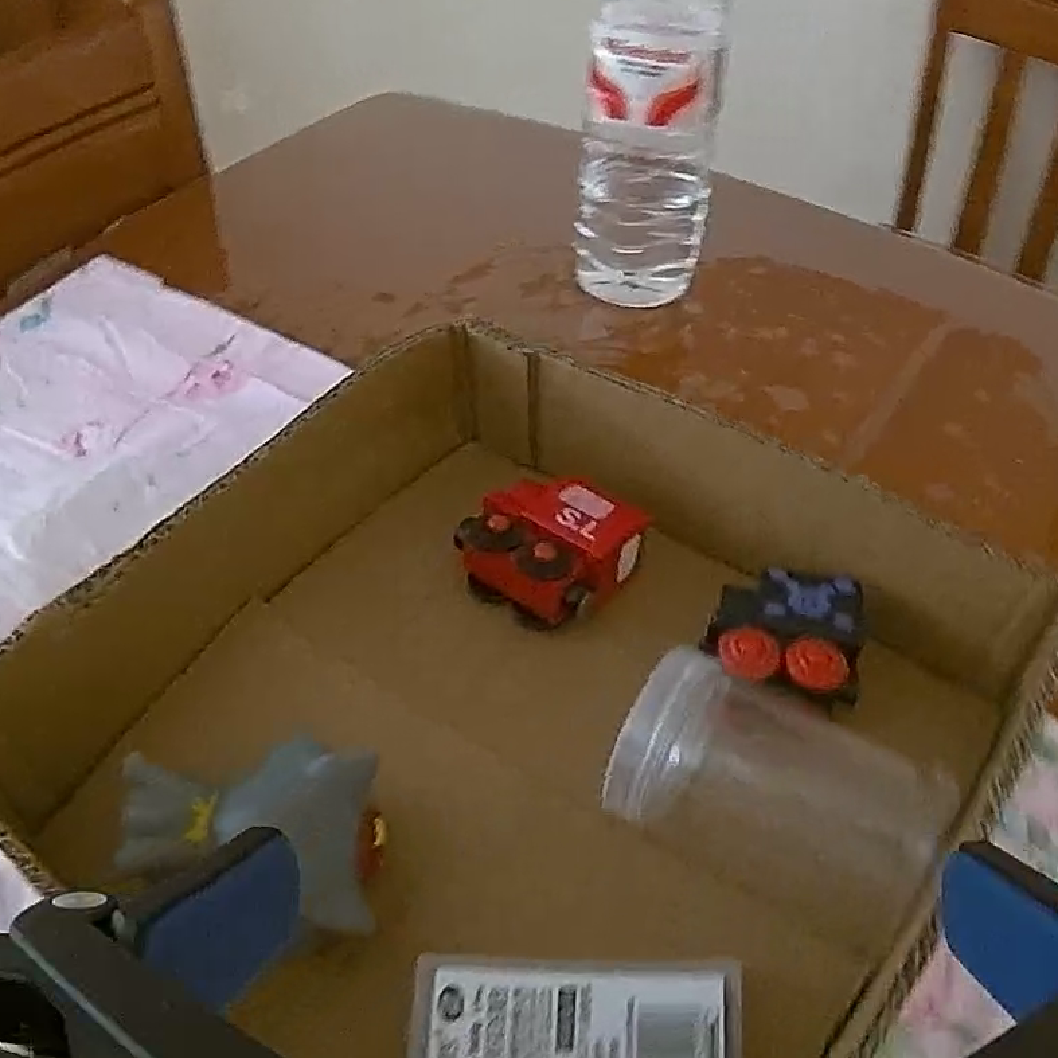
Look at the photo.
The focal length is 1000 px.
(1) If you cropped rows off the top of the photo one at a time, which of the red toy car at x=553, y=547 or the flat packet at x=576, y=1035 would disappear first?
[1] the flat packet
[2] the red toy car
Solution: 2
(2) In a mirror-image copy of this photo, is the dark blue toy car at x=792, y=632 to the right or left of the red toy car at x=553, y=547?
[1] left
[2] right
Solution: 1
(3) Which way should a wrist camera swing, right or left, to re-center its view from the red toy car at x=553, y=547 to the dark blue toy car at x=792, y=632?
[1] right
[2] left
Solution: 1
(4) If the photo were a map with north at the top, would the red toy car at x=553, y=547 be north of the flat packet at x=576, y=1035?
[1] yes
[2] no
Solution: 1
